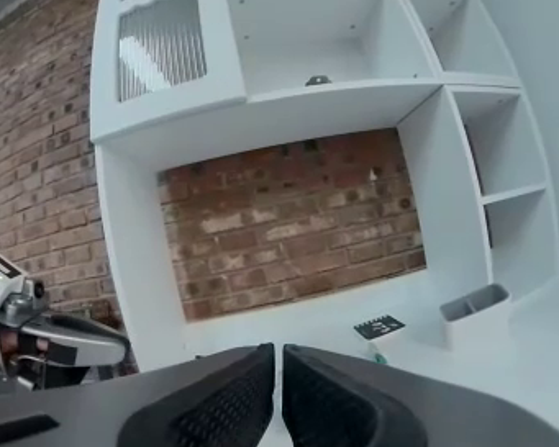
Operator: If you measured straight from the spot at pixel column 484, row 43 to the spot at pixel column 420, row 120 with a ruler, what would you get? Round it.
Robot: About 0.35 m
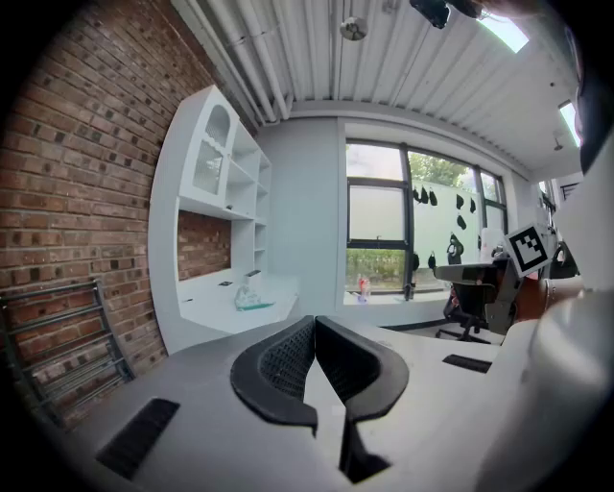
Operator: If you measured straight from the spot at pixel column 396, row 198 to the spot at pixel column 298, row 163 with a ruler, what would you get? Round it.
Robot: About 1.43 m
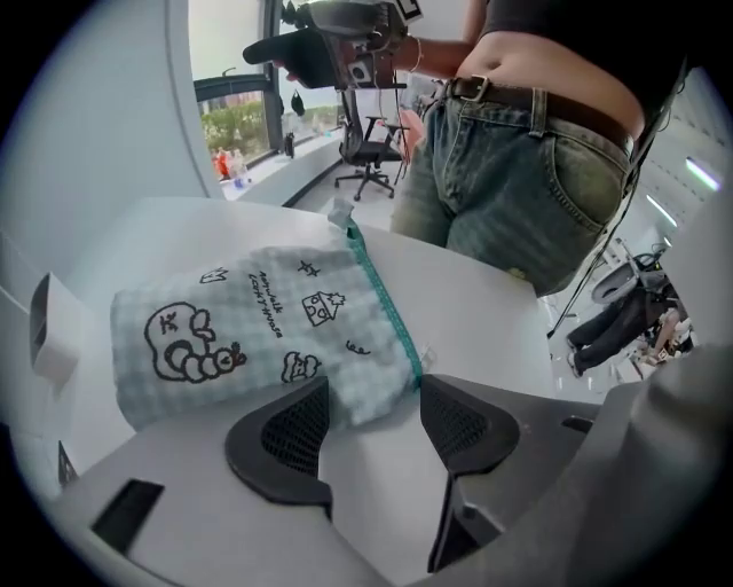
Operator: If you measured straight from the spot at pixel column 300, row 142 to the spot at pixel column 396, row 174 with a ruler, what would you get? Round it.
Robot: About 1.34 m
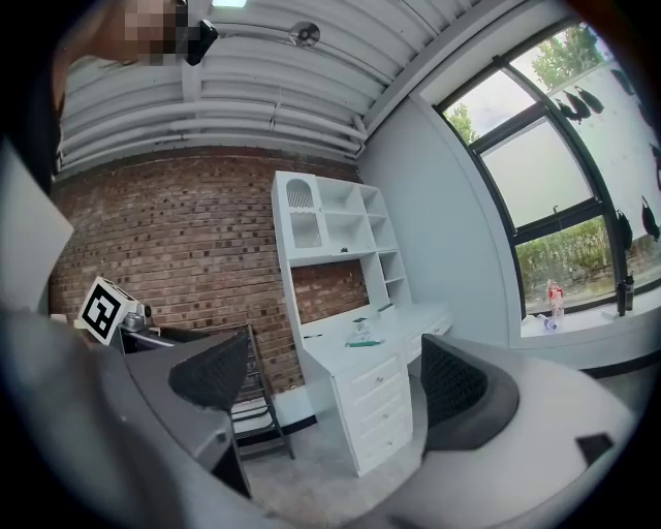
Operator: If you measured straight from the spot at pixel column 215, row 284 to the spot at pixel column 394, row 390 with a ruler, what would you get? Round it.
Robot: About 1.25 m
